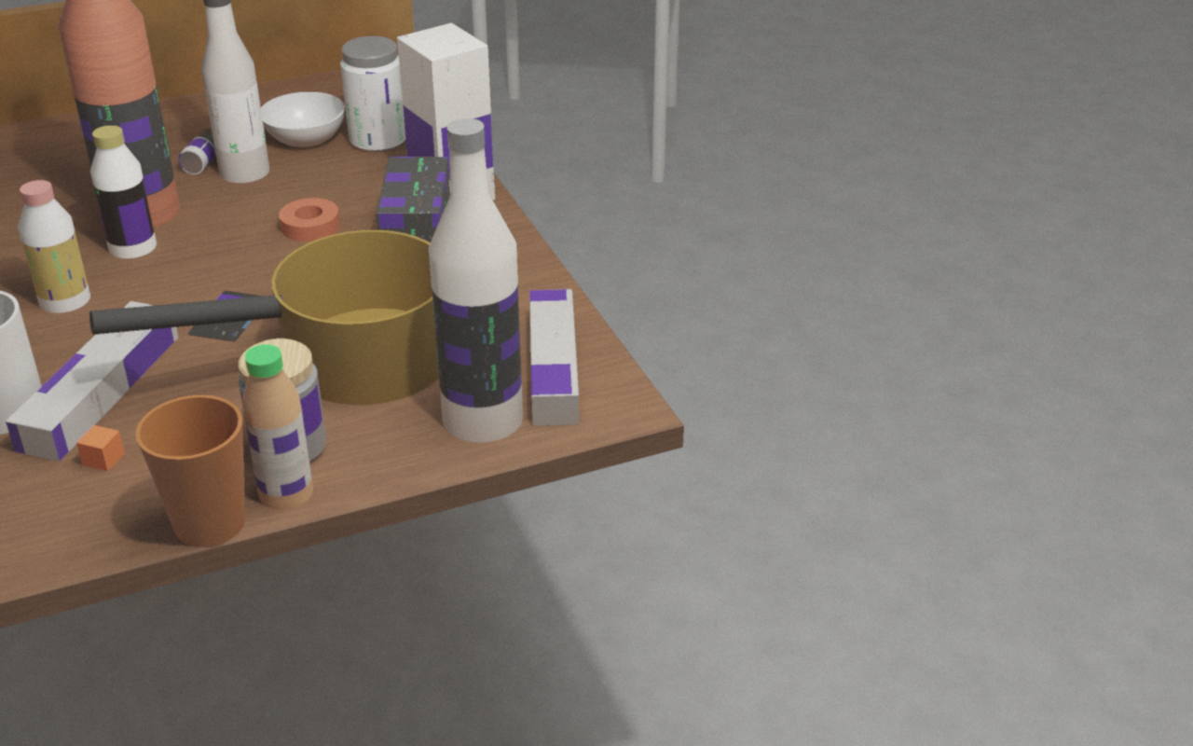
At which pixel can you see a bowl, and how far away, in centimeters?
(303, 117), 184.0 centimeters

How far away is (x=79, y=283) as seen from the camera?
1.49 metres

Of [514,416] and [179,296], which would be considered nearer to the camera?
[514,416]

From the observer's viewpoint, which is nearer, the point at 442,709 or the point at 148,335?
the point at 148,335

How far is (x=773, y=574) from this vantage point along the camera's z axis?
2.13 metres

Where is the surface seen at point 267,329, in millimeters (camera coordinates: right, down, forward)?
(-339, -45, 1468)

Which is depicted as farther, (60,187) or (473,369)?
(60,187)

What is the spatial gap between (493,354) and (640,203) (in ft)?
5.98

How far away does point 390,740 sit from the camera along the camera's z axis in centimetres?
187.8

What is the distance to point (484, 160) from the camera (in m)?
1.19

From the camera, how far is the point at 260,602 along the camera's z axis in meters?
2.08

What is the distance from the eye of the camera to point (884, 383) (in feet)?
8.27

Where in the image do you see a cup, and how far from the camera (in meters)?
(199, 479), 1.151 meters

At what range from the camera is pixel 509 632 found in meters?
2.04

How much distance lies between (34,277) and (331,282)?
31.1 cm

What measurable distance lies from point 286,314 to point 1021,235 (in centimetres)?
199.1

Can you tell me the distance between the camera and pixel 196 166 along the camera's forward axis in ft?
5.68

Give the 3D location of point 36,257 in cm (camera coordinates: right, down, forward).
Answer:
(-57.0, -11.7, 145.5)

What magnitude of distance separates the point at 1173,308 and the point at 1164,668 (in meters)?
0.96
